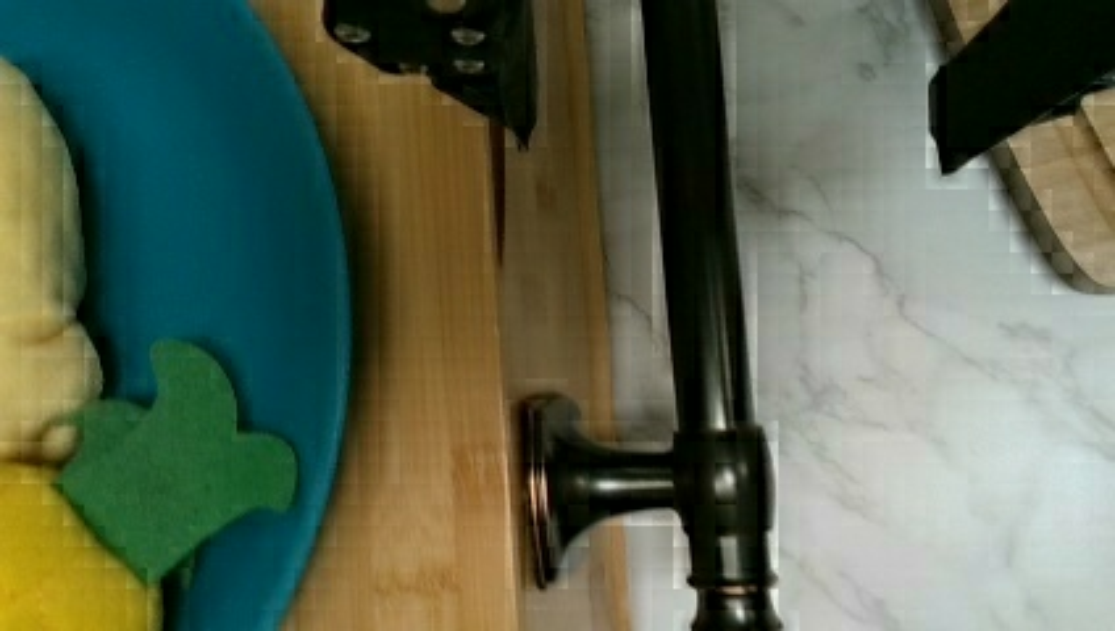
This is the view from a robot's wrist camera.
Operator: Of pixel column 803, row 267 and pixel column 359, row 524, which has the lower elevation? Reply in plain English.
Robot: Pixel column 803, row 267 is lower.
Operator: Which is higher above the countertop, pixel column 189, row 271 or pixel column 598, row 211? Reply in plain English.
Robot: It's pixel column 189, row 271.
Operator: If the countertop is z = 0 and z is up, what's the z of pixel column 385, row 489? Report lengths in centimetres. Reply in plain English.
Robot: Its height is 13.2 centimetres.
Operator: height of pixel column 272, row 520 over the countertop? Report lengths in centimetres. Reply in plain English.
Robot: It's 14.8 centimetres up.
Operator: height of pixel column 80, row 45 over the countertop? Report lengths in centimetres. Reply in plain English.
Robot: It's 14.3 centimetres up.
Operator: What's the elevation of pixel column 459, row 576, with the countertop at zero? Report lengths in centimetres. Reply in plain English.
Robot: Its height is 13.1 centimetres.
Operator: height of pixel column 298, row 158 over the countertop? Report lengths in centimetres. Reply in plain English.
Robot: It's 15.2 centimetres up.
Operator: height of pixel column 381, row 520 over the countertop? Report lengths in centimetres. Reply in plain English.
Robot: It's 13.2 centimetres up.
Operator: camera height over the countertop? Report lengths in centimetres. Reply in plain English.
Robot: It's 31.6 centimetres up.
